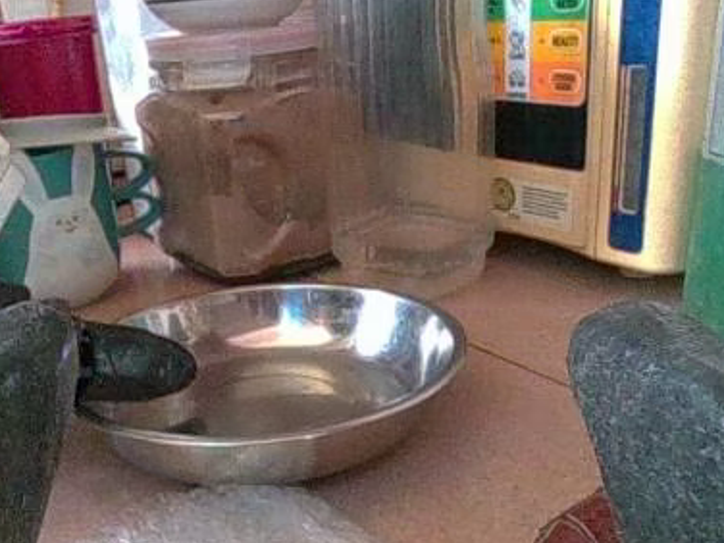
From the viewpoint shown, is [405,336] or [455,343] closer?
[455,343]

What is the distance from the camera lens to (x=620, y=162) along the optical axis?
0.384 metres

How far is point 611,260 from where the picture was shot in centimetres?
40.4

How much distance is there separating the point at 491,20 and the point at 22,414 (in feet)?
1.270

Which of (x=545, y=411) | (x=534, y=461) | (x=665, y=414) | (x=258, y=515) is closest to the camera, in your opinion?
(x=665, y=414)

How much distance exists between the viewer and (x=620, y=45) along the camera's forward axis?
36.8cm

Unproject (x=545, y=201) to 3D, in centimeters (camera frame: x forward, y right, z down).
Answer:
(42.3, 9.6, -3.7)

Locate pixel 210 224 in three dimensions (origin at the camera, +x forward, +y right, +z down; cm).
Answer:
(43.3, -8.6, -2.7)

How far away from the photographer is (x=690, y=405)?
0.076m

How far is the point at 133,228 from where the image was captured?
0.466 metres

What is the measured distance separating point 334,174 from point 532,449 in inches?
8.24

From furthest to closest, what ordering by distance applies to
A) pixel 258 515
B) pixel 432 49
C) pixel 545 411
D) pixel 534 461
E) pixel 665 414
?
pixel 432 49 → pixel 545 411 → pixel 534 461 → pixel 258 515 → pixel 665 414

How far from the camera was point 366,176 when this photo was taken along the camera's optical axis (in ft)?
1.476

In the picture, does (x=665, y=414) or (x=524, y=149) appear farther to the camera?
(x=524, y=149)

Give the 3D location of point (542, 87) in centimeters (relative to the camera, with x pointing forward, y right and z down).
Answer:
(40.6, 9.0, -9.3)

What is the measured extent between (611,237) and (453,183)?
0.088 metres

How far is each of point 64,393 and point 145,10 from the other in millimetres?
399

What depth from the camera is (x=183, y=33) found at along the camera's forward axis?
1.375 ft

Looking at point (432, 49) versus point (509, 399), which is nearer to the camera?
point (509, 399)

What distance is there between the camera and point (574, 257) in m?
0.464

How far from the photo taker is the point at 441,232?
0.434m

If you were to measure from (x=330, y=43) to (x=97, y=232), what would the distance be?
167mm

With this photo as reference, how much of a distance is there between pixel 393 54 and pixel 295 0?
65 millimetres
